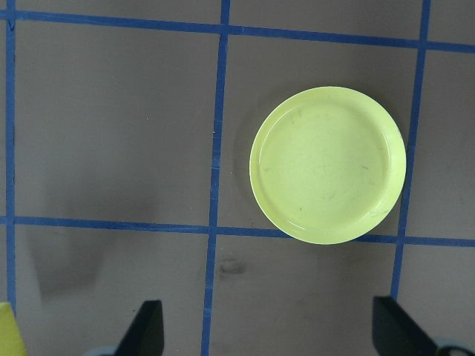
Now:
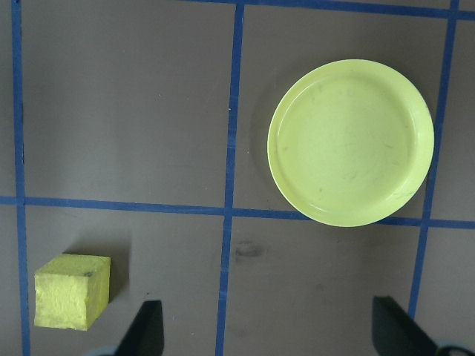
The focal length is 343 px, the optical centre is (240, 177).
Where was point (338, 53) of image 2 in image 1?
[316, 80]
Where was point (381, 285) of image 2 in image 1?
[361, 300]
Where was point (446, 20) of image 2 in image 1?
[416, 50]
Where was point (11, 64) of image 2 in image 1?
[4, 89]
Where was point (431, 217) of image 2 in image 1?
[406, 235]
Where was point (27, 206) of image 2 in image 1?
[16, 225]
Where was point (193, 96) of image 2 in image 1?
[179, 120]
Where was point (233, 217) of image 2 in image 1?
[217, 235]
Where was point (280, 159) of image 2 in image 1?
[262, 179]
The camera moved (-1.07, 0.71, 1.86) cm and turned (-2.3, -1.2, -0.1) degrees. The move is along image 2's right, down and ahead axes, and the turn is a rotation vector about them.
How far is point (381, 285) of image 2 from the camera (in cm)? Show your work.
Match in image 1: (361, 300)
Lens distortion: small
Without the rotation = (361, 300) rotated by (2.3, 1.2, 0.1) degrees = (367, 286)
Parallax in x = 367 - 381 = -14 px
Pixels from centre = 367 - 240 = 127 px
Depth = (focal length * move right - pixels from centre * move ahead) / parallax = (343 * (-1.07) - 127 * 1.86) / (-14) = (-367.01 - 236.22) / (-14) = -603.23 / (-14) = 43.1 cm
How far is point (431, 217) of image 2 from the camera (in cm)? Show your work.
Match in image 1: (406, 235)
Lens distortion: small
Without the rotation = (406, 235) rotated by (2.3, 1.2, 0.1) degrees = (414, 222)
Parallax in x = 414 - 431 = -17 px
Pixels from centre = 414 - 240 = 174 px
Depth = (focal length * move right - pixels from centre * move ahead) / parallax = (343 * (-1.07) - 174 * 1.86) / (-17) = (-367.01 - 323.64) / (-17) = -690.65 / (-17) = 40.6 cm
